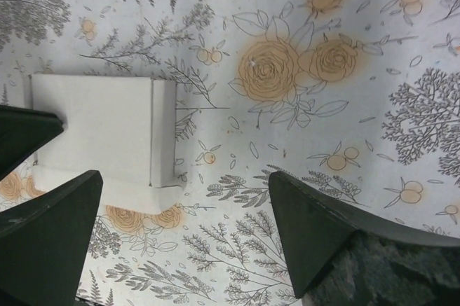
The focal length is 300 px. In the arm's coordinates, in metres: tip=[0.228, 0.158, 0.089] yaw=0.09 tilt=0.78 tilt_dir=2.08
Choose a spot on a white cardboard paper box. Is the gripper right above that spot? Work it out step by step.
White cardboard paper box: pixel (114, 110)
Where the gripper would land: (229, 146)
Gap right in the image ≈ -0.083 m
Gap up in the image ≈ 0.028 m
Image right, in the arm's axes = (cos(yaw), sin(yaw)) = (cos(0.09), sin(0.09)) = (0.996, 0.090)
Image up, in the arm's axes = (-sin(yaw), cos(yaw)) = (-0.090, 0.996)
Move = gap right · image right + gap up · image up = -0.083 · (0.996, 0.090) + 0.028 · (-0.090, 0.996) = (-0.085, 0.020) m
Goal = tip + move = (0.228, 0.158) + (-0.085, 0.020) = (0.143, 0.178) m
Distance to move = √((-0.085)² + 0.020²) = 0.087 m
Lined up (within 0.02 m)? 0.087 ≥ 0.02, so no
